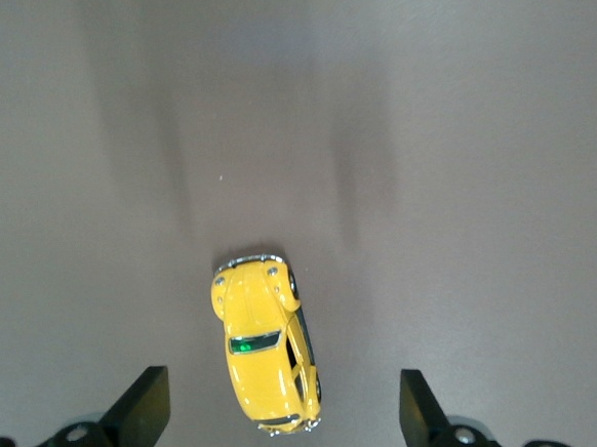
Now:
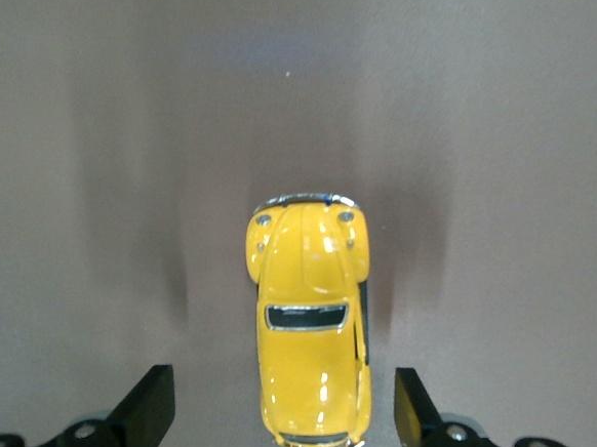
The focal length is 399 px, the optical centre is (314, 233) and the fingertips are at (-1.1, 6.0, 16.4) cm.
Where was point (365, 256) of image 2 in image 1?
[290, 295]
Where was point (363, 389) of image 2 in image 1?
[307, 383]
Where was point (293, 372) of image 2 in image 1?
[253, 380]
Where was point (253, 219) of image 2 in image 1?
[214, 281]
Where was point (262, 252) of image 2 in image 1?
[221, 303]
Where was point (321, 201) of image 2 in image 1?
[257, 260]
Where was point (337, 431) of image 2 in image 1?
[290, 413]
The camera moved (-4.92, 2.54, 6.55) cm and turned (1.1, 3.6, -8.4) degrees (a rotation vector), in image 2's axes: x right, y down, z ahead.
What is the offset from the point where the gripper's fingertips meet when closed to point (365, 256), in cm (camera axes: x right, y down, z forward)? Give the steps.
In image 1: (290, 295)
Lens distortion: small
With the camera's turn undone = (290, 295) rotated by (-1.1, -3.6, 8.4) degrees = (255, 297)
Disparity in x = 255 - 365 = -110 px
Pixels from centre = 255 - 314 = -59 px
Depth = (focal length * move right - pixels from centre * move ahead) / disparity = (399 * (-4.92) - (-59) * 6.55) / (-110) = (-1963.08 - (-386.45)) / (-110) = -1576.63 / (-110) = 14.3 cm
Right of the camera = (x - centre x) * depth / focal length = (365 - 314) * 14.3 / 399 = 1.8 cm
Down from the camera = (y - centre y) * depth / focal length = (256 - 233) * 14.3 / 399 = 0.8 cm
Offset = (right, down, depth) - fingertips = (1.8, 0.8, 14.3) - (-1.1, 6.0, 16.4) = (2.9, -5.2, -2.1) cm
Would closing now pinch that exact spot? no
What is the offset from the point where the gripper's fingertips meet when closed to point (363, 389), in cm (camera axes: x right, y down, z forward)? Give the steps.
In image 1: (307, 383)
Lens distortion: small
With the camera's turn undone = (307, 383) rotated by (-1.1, -3.6, 8.4) degrees = (259, 388)
Disparity in x = 259 - 363 = -104 px
Pixels from centre = 259 - 314 = -55 px
Depth = (focal length * move right - pixels from centre * move ahead) / disparity = (399 * (-4.92) - (-55) * 6.55) / (-104) = (-1963.08 - (-360.25)) / (-104) = -1602.83 / (-104) = 15.4 cm
Right of the camera = (x - centre x) * depth / focal length = (363 - 314) * 15.4 / 399 = 1.9 cm
Down from the camera = (y - centre y) * depth / focal length = (389 - 233) * 15.4 / 399 = 6.0 cm
Offset = (right, down, depth) - fingertips = (1.9, 6.0, 15.4) - (-1.1, 6.0, 16.4) = (3.0, 0.0, -1.0) cm
Would closing now pinch that exact spot? maybe
